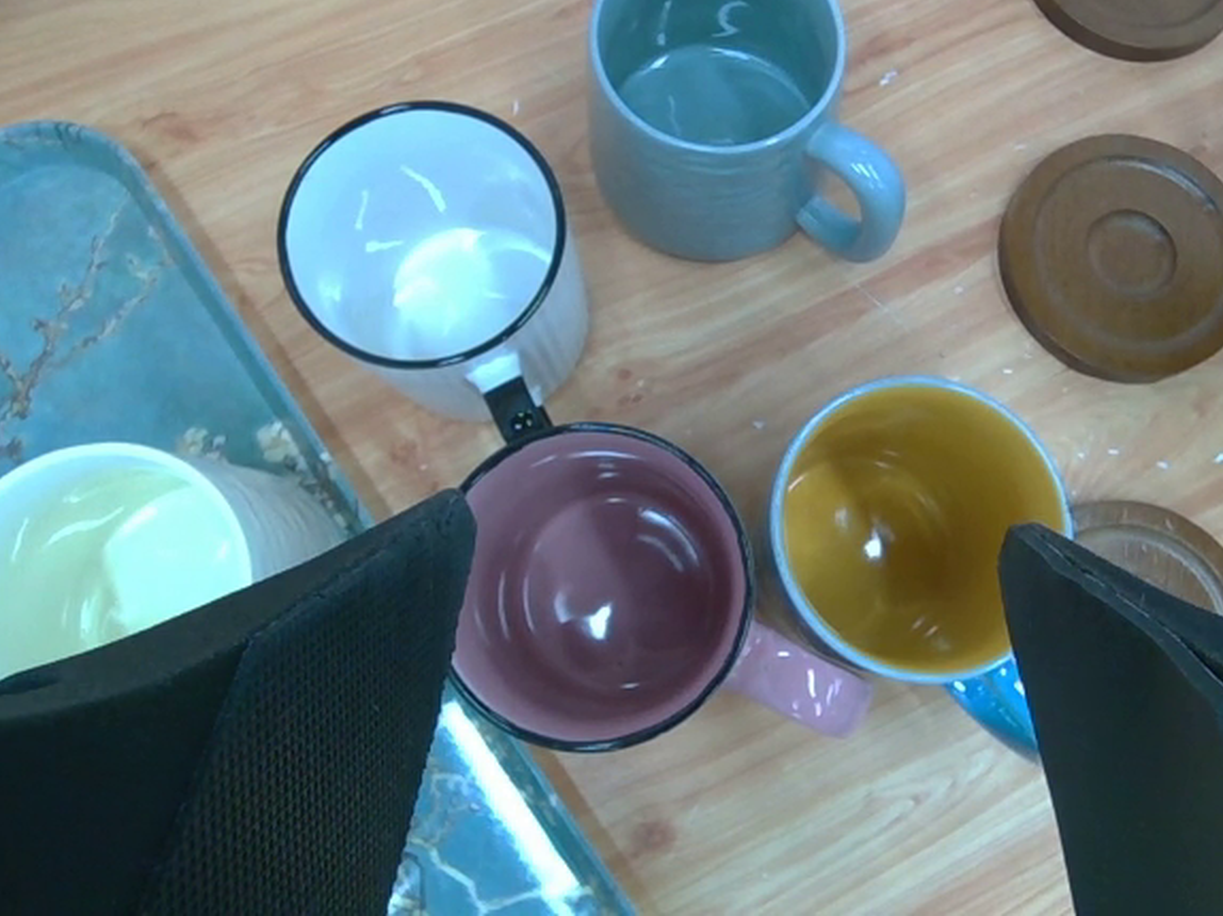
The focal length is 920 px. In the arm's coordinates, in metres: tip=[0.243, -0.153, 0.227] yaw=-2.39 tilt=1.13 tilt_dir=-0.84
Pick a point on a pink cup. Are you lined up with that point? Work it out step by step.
Pink cup: pixel (610, 629)
Going straight down, the gripper lands at: (715, 589)
Offset right in the picture ≈ -0.039 m
Offset up in the picture ≈ -0.011 m
Picture right, in the arm's axes = (cos(yaw), sin(yaw)) = (cos(-2.39), sin(-2.39)) = (-0.731, -0.683)
Picture up, in the arm's axes = (-sin(yaw), cos(yaw)) = (0.683, -0.731)
Move = offset right × picture right + offset up × picture up = -0.039 × (-0.731, -0.683) + (-0.011) × (0.683, -0.731) = (0.021, 0.035) m
Target = tip + move = (0.243, -0.153) + (0.021, 0.035) = (0.264, -0.118) m
Length of the move = √(0.021² + 0.035²) = 0.041 m
Lined up (within 0.02 m)? 0.041 ≥ 0.02, so no
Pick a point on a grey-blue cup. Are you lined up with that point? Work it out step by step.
Grey-blue cup: pixel (716, 26)
Going straight down, the gripper lands at: (715, 589)
Offset right in the picture ≈ -0.004 m
Offset up in the picture ≈ 0.233 m
Picture right, in the arm's axes = (cos(yaw), sin(yaw)) = (cos(-2.39), sin(-2.39)) = (-0.731, -0.683)
Picture up, in the arm's axes = (-sin(yaw), cos(yaw)) = (0.683, -0.731)
Move = offset right × picture right + offset up × picture up = -0.004 × (-0.731, -0.683) + 0.233 × (0.683, -0.731) = (0.162, -0.168) m
Target = tip + move = (0.243, -0.153) + (0.162, -0.168) = (0.405, -0.321) m
Length of the move = √(0.162² + (-0.168)²) = 0.233 m
Lined up (within 0.02 m)? 0.233 ≥ 0.02, so no
